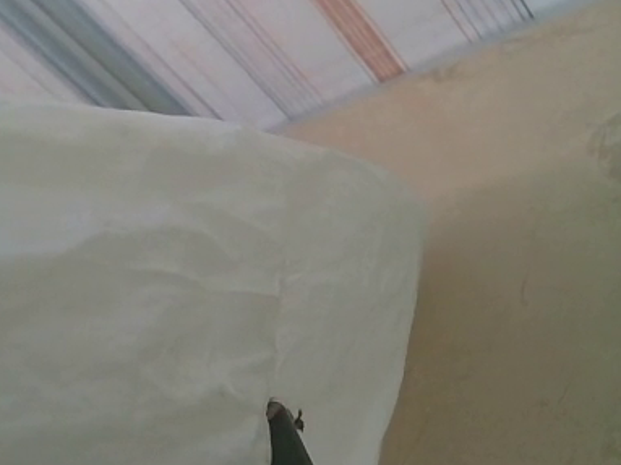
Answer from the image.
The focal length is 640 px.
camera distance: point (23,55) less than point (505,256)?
No.
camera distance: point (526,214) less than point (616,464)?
No.
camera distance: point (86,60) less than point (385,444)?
No.
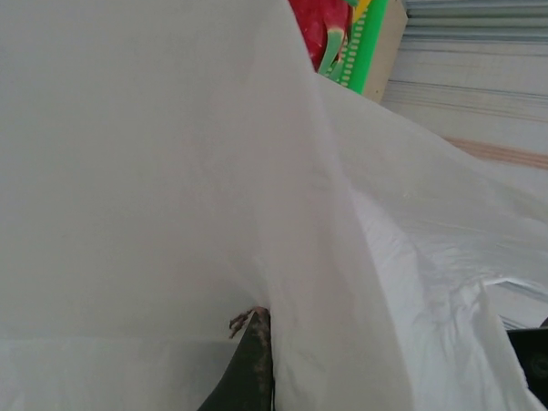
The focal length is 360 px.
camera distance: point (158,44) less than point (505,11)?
Yes.
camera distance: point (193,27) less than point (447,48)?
Yes.
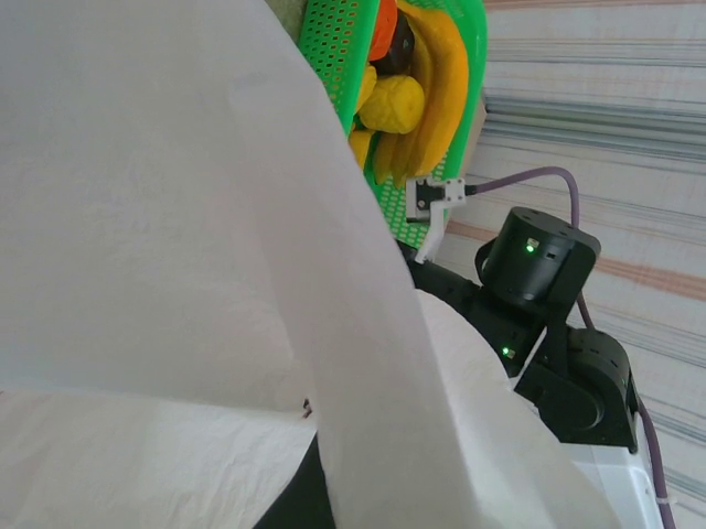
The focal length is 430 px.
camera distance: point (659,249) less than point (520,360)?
No.
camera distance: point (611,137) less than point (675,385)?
No.
